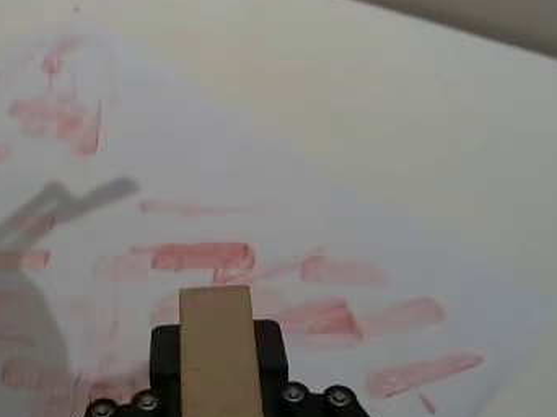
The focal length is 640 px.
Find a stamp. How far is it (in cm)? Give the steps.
Position in the image: (220, 412)
Edge pixels: (181, 381), (257, 377)
Apparent size = √((257 - 181)² + (381 - 377)²) = 76 px
True size ≈ 1.7 cm
Distance = focal length · true size / apparent size = 640 · 1.7 / 76 = 14.3 cm
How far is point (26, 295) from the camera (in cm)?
25.8
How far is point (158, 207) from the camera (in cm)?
28.6
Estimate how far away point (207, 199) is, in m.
0.287
